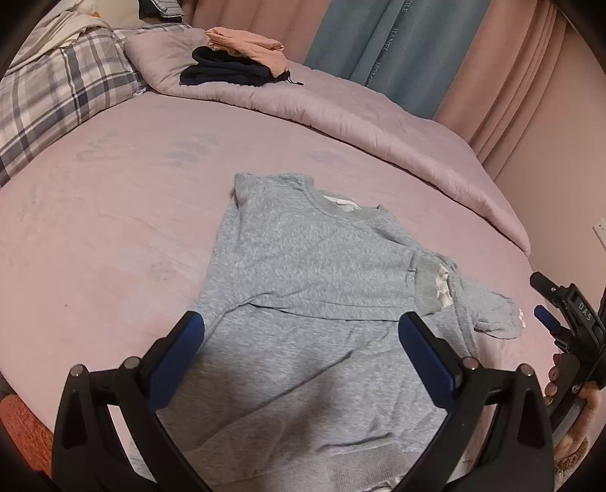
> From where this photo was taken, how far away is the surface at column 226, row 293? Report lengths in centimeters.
21.5
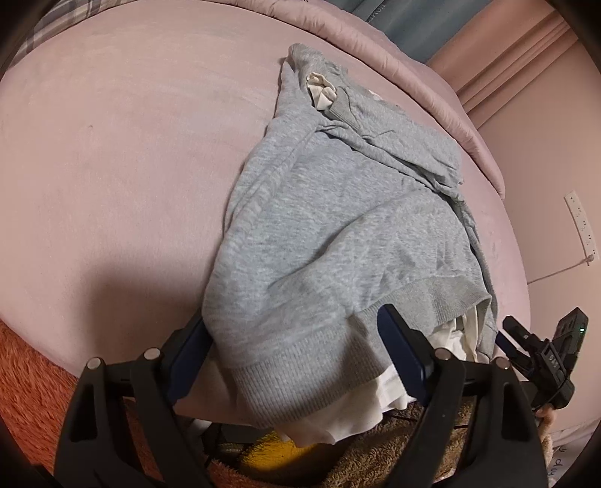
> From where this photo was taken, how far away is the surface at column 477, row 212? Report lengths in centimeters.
40.4
